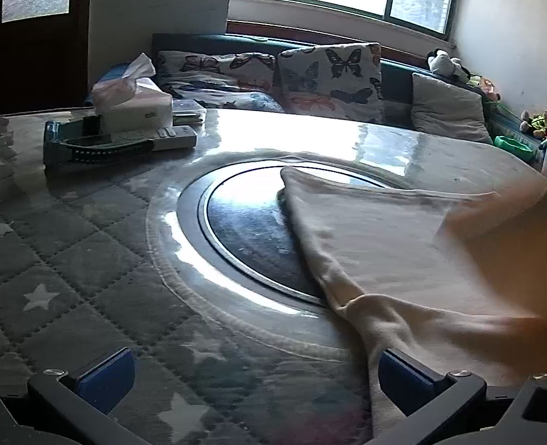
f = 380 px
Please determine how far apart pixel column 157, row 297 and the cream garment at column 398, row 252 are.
7.7 inches.
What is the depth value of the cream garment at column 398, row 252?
11.9 inches.
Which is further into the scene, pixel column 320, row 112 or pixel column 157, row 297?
Pixel column 320, row 112.
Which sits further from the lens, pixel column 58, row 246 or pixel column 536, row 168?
Pixel column 536, row 168.
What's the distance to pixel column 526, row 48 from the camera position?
83.9 inches.
